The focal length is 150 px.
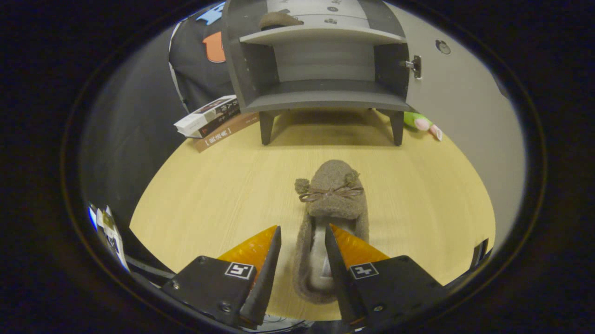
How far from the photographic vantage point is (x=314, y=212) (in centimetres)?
15.5

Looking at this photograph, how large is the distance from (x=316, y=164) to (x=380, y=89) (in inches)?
11.89

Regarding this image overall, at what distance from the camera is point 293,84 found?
387 millimetres

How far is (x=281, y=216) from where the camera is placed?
0.711 feet

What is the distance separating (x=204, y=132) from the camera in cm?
38.0

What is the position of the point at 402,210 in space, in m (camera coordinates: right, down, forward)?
(0.164, 0.078, 0.195)

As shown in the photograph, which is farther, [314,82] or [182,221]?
[314,82]

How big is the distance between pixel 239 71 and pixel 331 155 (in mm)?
286

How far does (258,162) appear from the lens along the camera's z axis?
32.7 centimetres

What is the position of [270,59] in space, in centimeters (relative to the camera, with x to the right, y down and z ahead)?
(-9.6, -38.4, 32.6)

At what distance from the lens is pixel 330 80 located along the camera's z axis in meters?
0.395

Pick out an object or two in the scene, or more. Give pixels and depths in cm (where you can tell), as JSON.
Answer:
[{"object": "wooden table", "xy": [209, 199], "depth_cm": 25.1}, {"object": "brown fuzzy slipper", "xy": [331, 195]}, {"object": "grey shoe cabinet", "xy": [320, 97], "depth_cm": 26.7}]

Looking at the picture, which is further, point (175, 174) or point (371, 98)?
point (175, 174)

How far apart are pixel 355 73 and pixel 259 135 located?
0.411 m

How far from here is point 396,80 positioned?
0.820 ft

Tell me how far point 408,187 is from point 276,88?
42.9 cm

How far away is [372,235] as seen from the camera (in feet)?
0.574

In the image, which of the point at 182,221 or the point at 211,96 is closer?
the point at 182,221
